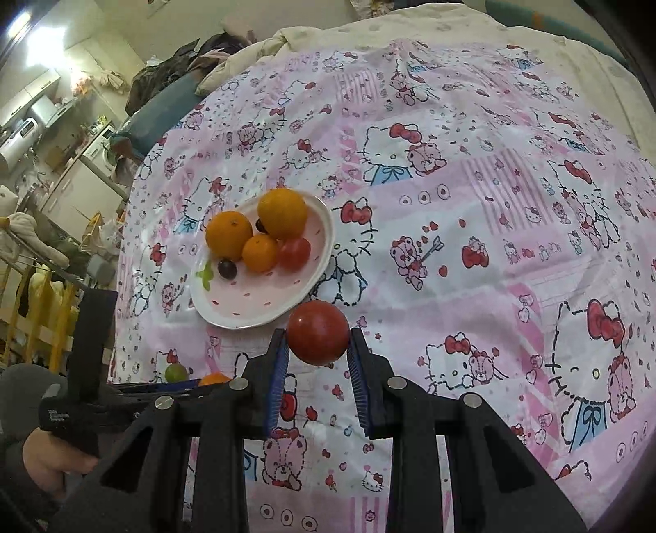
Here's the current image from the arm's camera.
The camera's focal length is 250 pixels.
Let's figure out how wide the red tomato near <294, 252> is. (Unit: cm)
I'd put it at 3.1cm.
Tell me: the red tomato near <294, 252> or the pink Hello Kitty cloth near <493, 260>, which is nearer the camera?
That's the pink Hello Kitty cloth.
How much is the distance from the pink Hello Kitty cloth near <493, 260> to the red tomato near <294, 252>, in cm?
My estimate is 20.2cm.
